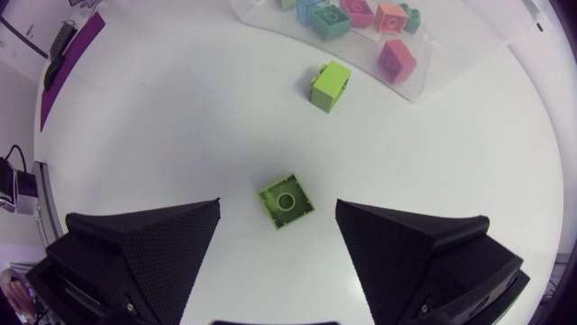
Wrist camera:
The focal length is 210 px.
Operator: Looking at this photo, is the surface at (293, 92) or the surface at (192, 13) farther from where the picture was taken? Use a full sentence.
Robot: Of the surface at (293, 92) and the surface at (192, 13), the one farther from the camera is the surface at (192, 13).
Operator: Camera-to-surface at (426, 42) range? Use a full sentence.
Robot: Relative to the camera, the surface at (426, 42) sits at a depth of 9.8 cm.
Operator: I need the depth offset of the surface at (348, 49) relative to the surface at (375, 38), please. Use a full sentence.
Robot: Measured from the camera, the surface at (348, 49) sits behind the surface at (375, 38) by 3.6 cm.
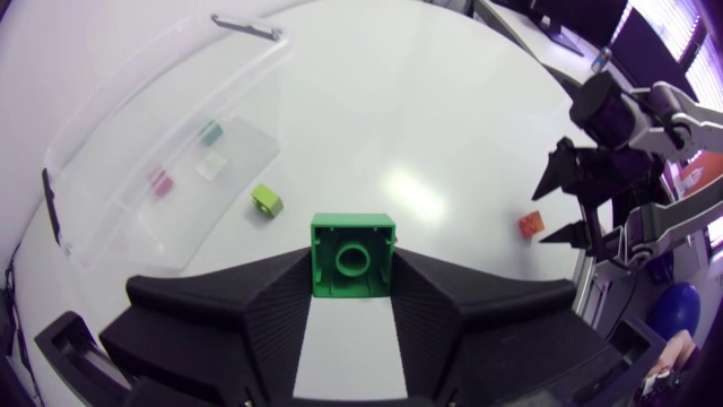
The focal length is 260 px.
Operator: Looking at this photo, is the surface at (496, 190) or the surface at (351, 319) farther from where the picture was taken? Use a full sentence.
Robot: Of the surface at (496, 190) and the surface at (351, 319), the one farther from the camera is the surface at (496, 190).
Operator: Camera-to-surface at (150, 269) range? Use a full sentence.
Robot: Relative to the camera, the surface at (150, 269) sits at a depth of 19.8 cm.
Operator: I need the depth offset of the surface at (193, 258) relative to the surface at (227, 95), please. Use a full sentence.
Robot: Measured from the camera, the surface at (193, 258) sits behind the surface at (227, 95) by 9.5 cm.
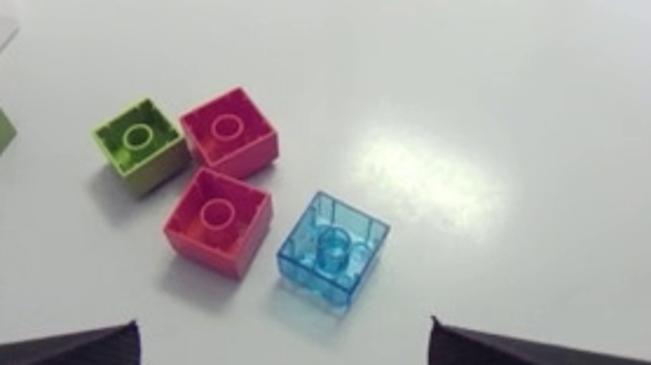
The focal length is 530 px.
Operator: Looking at this photo, is the surface at (94, 83) or the surface at (478, 302) farther from where the picture was taken? Use a full sentence.
Robot: Of the surface at (94, 83) and the surface at (478, 302), the one farther from the camera is the surface at (94, 83).
Operator: Camera-to-surface at (525, 202) range? Use a full sentence.
Robot: Relative to the camera, the surface at (525, 202) sits at a depth of 23.2 cm.
Operator: I need the depth offset of the surface at (560, 71) relative to the surface at (617, 181), please. Use a full sentence.
Robot: Measured from the camera, the surface at (560, 71) sits behind the surface at (617, 181) by 3.7 cm.
